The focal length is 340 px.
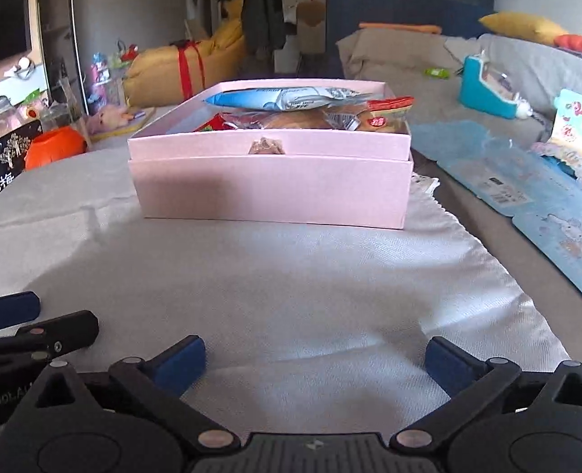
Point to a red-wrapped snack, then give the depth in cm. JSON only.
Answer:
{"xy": [390, 114], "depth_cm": 19.8}

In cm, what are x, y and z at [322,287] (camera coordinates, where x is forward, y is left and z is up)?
(17.8, -1.7, -2.7)

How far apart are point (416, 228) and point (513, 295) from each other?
3.19 inches

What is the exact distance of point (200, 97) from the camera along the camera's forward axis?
31.8 cm

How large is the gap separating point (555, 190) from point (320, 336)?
0.500m

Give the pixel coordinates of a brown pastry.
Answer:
(297, 120)

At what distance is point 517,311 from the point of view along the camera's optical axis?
0.487 feet

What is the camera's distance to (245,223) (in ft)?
0.761

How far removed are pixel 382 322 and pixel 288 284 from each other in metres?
0.055

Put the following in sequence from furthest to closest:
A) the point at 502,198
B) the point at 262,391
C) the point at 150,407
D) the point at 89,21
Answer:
the point at 89,21
the point at 502,198
the point at 262,391
the point at 150,407

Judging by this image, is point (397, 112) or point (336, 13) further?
point (336, 13)

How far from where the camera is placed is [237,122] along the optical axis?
0.949 ft

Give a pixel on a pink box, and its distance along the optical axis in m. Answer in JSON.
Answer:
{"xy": [274, 182], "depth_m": 0.214}

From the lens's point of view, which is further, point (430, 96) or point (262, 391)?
point (430, 96)

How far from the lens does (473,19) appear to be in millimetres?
1329

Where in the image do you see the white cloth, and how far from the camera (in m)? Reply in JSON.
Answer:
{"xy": [265, 272], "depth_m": 0.192}

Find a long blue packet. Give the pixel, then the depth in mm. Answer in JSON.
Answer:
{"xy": [279, 97], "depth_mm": 239}

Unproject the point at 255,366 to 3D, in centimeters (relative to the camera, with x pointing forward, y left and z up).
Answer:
(14.1, 1.7, -5.7)

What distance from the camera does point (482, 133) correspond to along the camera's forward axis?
63.6 centimetres

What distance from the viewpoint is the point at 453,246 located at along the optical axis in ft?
0.651

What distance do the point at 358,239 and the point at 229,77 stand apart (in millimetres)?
1843

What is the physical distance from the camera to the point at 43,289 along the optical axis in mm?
187

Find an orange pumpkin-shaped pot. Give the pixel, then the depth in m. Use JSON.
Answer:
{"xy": [56, 146], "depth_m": 0.528}
